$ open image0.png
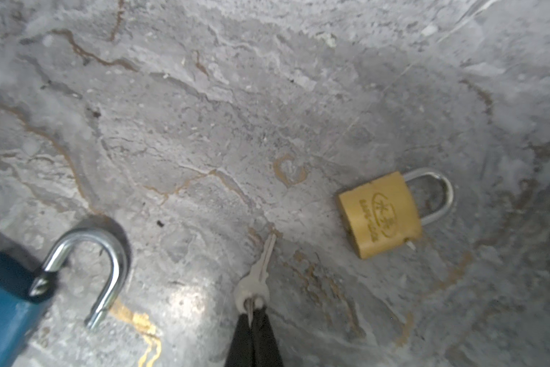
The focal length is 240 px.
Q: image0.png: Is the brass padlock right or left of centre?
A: Right
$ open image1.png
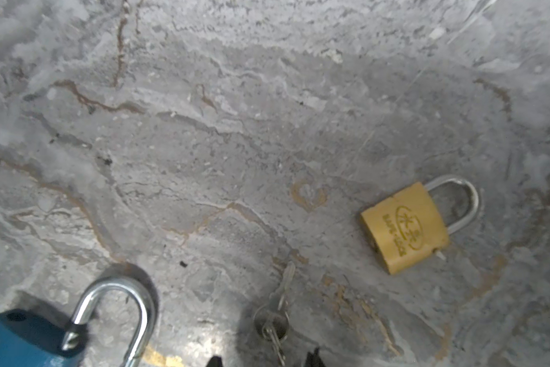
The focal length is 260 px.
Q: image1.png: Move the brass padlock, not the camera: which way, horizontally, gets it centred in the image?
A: Left
